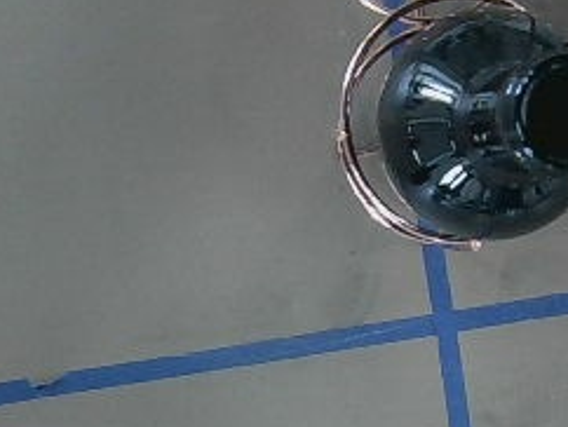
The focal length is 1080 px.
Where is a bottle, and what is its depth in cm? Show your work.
Position in the image: (465, 76)
Endpoints: (423, 226), (552, 32)
Apparent size = √((552 − 423)² + (226 − 32)²) = 233 px
Physical size ≈ 7.0 cm
Distance = focal length × physical size / apparent size = 1080 × 7.0 / 233 = 32.4 cm
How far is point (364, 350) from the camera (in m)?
0.494
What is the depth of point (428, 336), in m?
0.496
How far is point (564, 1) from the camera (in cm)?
48.6
